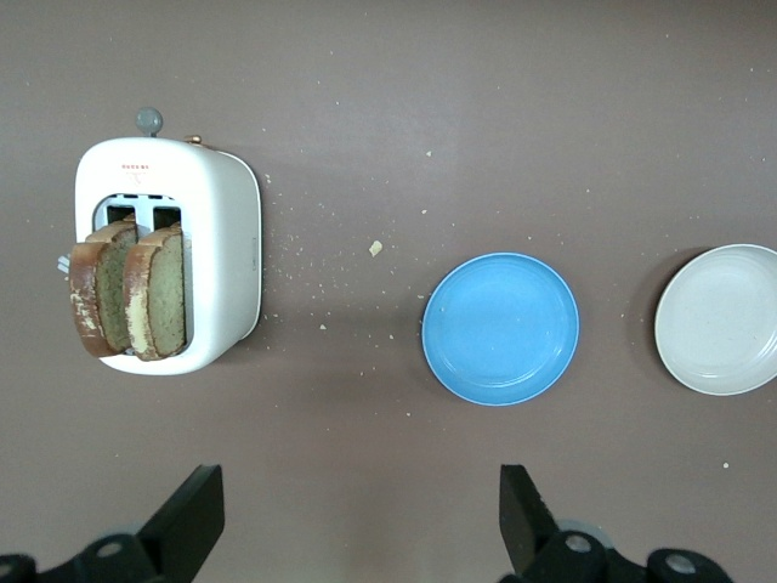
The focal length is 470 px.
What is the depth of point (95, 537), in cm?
65.8
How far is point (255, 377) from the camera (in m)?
0.619
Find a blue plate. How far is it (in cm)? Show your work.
Location: (500, 330)
Opposite edges: (423, 329), (578, 329)
Apparent span = 578 - 423 = 155 px
Actual span ≈ 19.8 cm
Depth = focal length * actual span / apparent span = 470 * 19.8 / 155 = 60.0 cm
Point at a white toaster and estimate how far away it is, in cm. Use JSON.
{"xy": [165, 181], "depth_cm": 41.7}
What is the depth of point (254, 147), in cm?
56.7
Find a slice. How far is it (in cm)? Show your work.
Location: (154, 310)
Opposite edges: (152, 233), (156, 358)
Apparent span = sqrt((156 - 152)^2 + (358 - 233)^2) = 125 px
Actual span ≈ 10.4 cm
Depth = focal length * actual span / apparent span = 470 * 10.4 / 125 = 39.1 cm
